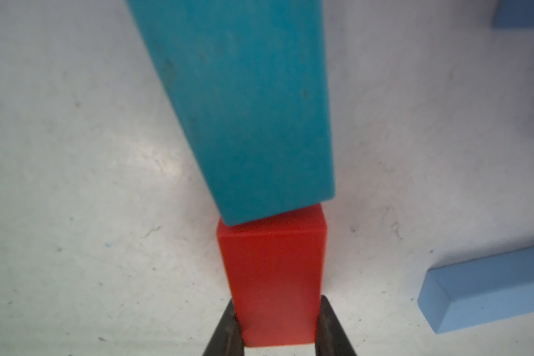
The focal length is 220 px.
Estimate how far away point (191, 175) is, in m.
0.06
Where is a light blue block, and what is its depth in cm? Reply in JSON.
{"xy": [496, 288], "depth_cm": 9.0}
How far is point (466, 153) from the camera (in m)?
0.07
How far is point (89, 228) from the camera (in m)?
0.07
